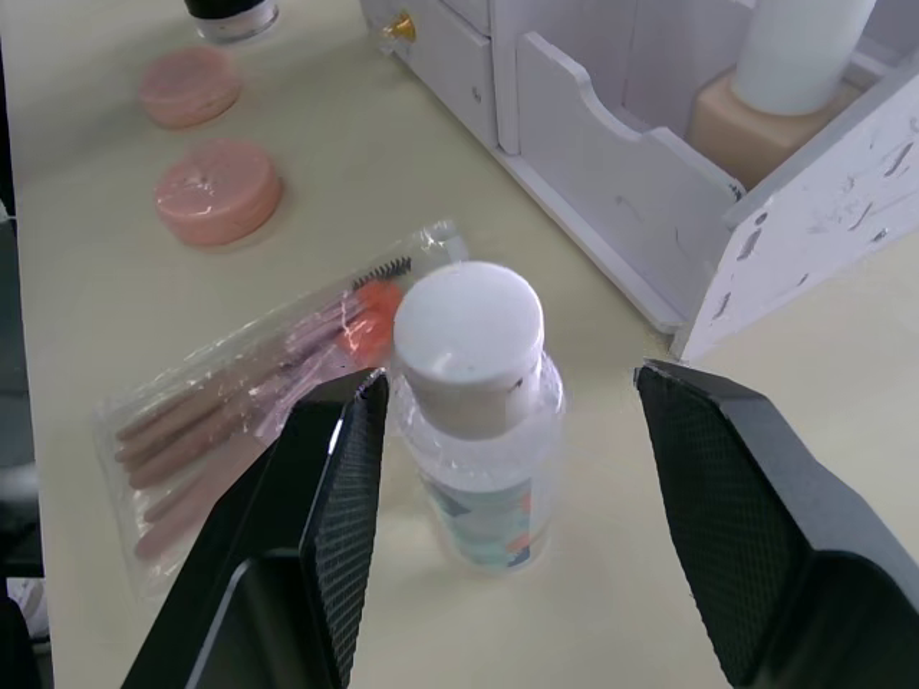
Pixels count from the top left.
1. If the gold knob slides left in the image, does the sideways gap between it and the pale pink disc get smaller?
yes
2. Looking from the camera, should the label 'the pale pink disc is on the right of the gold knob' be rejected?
yes
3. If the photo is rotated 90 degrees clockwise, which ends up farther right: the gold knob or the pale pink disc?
the gold knob
